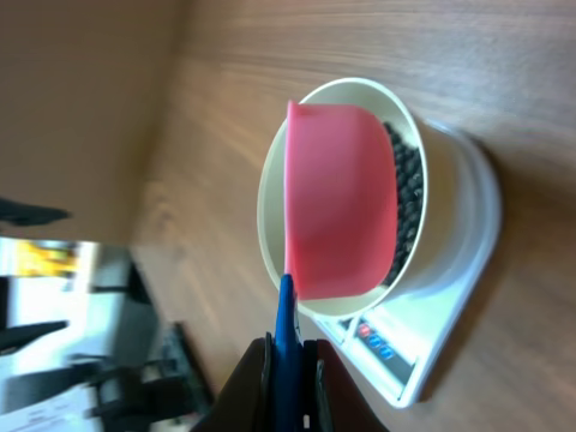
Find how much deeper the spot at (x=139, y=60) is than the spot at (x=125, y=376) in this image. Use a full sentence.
In this image, the spot at (x=139, y=60) is behind the spot at (x=125, y=376) by roughly 0.282 metres.
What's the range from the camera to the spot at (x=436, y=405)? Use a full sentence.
The spot at (x=436, y=405) appears at a camera distance of 0.304 metres.
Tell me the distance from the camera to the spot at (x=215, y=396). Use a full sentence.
From where the picture was taken, the spot at (x=215, y=396) is about 0.605 metres away.
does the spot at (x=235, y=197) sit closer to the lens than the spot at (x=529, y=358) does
no
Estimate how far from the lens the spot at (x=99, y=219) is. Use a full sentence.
Judging by eye, the spot at (x=99, y=219) is 0.969 metres from the camera.
